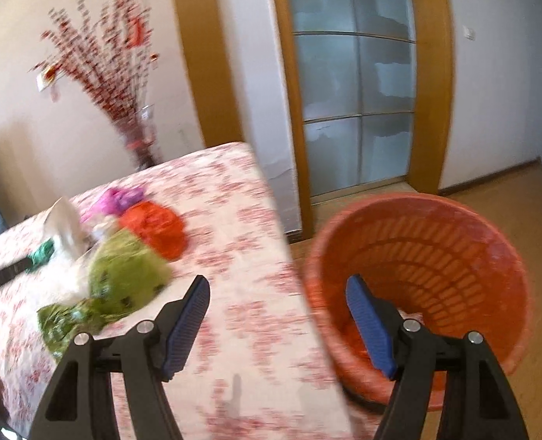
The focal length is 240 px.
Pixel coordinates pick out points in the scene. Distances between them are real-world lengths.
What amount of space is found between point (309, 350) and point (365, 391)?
56 mm

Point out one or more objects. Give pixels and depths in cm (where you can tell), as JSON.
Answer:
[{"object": "light green bag", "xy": [125, 273], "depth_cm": 20.1}, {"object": "orange bag", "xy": [156, 230], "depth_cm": 25.0}, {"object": "floral tablecloth", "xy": [241, 316], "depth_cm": 19.1}, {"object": "white bag", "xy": [62, 219]}, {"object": "dark green wrapper", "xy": [43, 254]}, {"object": "orange basket", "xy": [436, 238], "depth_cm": 30.2}]

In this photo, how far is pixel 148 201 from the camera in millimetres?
291

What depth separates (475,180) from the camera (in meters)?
1.429

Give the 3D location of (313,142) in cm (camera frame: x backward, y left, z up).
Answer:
(-133.0, -24.3, 45.3)

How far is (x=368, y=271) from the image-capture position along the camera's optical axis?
1.170 feet

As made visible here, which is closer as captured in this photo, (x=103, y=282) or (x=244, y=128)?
(x=103, y=282)

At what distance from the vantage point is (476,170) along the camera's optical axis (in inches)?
54.19

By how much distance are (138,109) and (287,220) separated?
88.6cm

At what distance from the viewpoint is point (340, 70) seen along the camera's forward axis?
3.585ft

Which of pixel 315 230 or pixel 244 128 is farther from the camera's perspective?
pixel 315 230

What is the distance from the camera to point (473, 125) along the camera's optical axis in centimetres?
111.8

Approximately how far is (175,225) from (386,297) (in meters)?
0.374

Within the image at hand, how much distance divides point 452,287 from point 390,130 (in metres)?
1.374

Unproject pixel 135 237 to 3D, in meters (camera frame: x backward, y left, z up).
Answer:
(-0.229, 0.146, -0.019)

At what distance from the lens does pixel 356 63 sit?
107.4 cm

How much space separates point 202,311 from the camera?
0.315 feet

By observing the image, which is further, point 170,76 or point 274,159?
point 274,159
